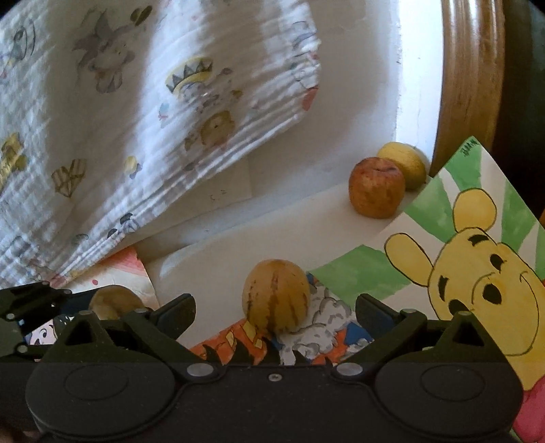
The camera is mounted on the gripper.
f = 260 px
Imagine someone sliding the yellow fruit at (405, 164) over to the printed white cloth at (136, 112). Right or left, in the image? Answer: Left
Pick the wrinkled reddish apple as your reference: is the yellow-tan striped oval fruit at (276, 301) to the left or to the right in the frame? Answer: Left
As seen in the frame, should the yellow fruit at (405, 164) be carried up or down to reach the yellow-tan striped oval fruit at (276, 301)? Answer: Down
If the yellow-tan striped oval fruit at (276, 301) is the reference, is the yellow fruit at (405, 164) closer to the camera or farther away? Answer: Farther
Compared with 0.1 meters, is the yellow-tan striped oval fruit at (276, 301) wider? Answer: Nope
The yellow fruit at (405, 164) is fixed. To meet it, should the printed white cloth at (136, 112) go farther from the camera or closer to the camera? Reply with one of those two words. Answer: Farther
Moving the printed white cloth at (136, 112) toward the yellow-tan striped oval fruit at (276, 301): up or down, as seen in the picture? Answer: Down
